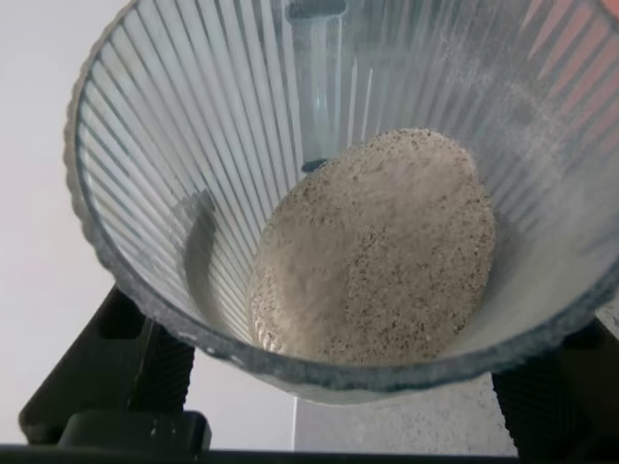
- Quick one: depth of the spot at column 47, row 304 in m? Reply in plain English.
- The distance between the lens and the spot at column 47, row 304 is 0.532 meters.
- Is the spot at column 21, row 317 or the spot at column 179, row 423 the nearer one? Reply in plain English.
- Looking at the spot at column 21, row 317 and the spot at column 179, row 423, what sits nearer the lens is the spot at column 179, row 423.
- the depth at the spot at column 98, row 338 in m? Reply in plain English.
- The distance between the lens and the spot at column 98, row 338 is 0.077 meters.
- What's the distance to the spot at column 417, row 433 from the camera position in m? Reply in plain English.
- From the lens, the spot at column 417, row 433 is about 0.407 meters away.
